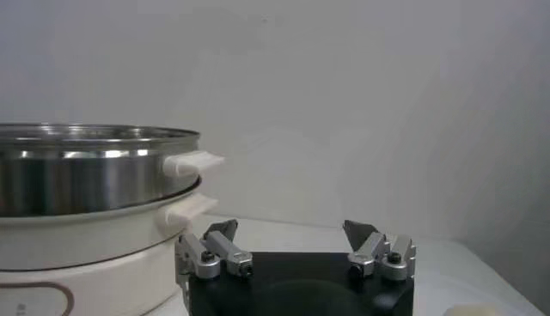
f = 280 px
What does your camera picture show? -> It shows my gripper over a white surface, with a stacked metal and white cooking appliance on the left and a plain pale wall behind.
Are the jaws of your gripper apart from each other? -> Yes, there is an open gap between my two jaws.
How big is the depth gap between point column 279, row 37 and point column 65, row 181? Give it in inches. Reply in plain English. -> My estimate is 14.1 in.
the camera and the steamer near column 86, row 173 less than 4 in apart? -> no
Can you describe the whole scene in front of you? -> On the left is a stacked round appliance with a shiny metal upper tier, white lower parts and pale handles on its side. My dark gripper with its two silver jaws is at the bottom of the view, above a white surface. Behind everything is a plain, pale grey wall, and a small part of a cream-coloured object shows at the bottom right edge.
